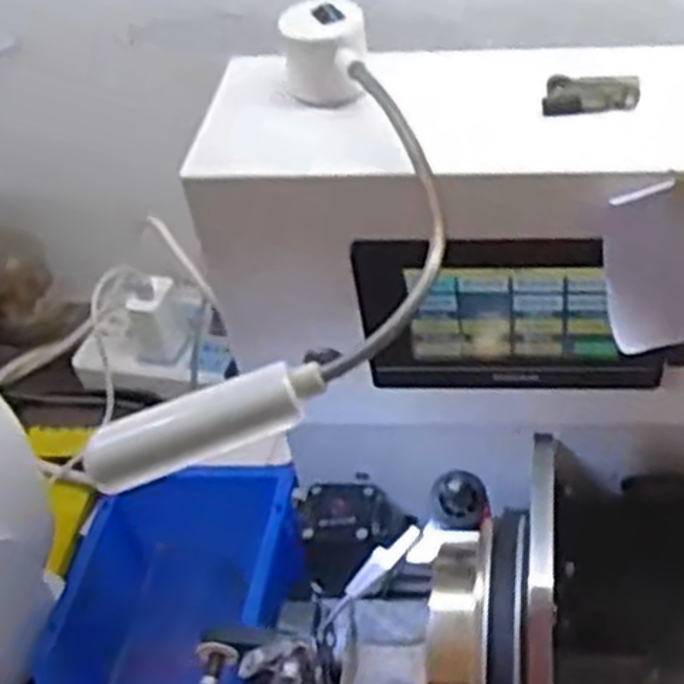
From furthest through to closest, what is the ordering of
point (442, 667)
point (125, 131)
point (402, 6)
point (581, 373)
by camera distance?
point (125, 131), point (402, 6), point (581, 373), point (442, 667)

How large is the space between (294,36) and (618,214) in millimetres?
160

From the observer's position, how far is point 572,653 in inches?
22.49

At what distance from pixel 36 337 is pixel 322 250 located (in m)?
0.561

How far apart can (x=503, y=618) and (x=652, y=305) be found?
0.146 metres

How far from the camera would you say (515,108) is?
0.431 meters

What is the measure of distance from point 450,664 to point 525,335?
150 millimetres

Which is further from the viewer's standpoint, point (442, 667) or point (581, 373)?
point (581, 373)

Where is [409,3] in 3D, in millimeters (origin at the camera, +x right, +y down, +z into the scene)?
(49, -237, 709)

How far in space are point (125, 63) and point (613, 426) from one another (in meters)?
0.528

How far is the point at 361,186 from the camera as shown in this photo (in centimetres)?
42.8

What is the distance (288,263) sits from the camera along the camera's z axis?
445 mm

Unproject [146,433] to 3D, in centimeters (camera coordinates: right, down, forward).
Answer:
(-6.5, 3.1, 35.0)

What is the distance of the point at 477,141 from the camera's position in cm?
40.5

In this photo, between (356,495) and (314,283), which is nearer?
(314,283)

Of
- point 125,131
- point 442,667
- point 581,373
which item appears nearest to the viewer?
point 442,667

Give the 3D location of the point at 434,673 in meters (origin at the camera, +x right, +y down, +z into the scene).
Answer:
(0.040, 0.141, 0.420)

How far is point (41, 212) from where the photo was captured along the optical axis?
3.002 feet

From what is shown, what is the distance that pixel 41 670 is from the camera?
60.4 cm

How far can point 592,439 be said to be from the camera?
54.9 cm

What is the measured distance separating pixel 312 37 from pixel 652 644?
388 millimetres

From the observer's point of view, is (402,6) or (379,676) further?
(402,6)

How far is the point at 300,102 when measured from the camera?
0.463 metres
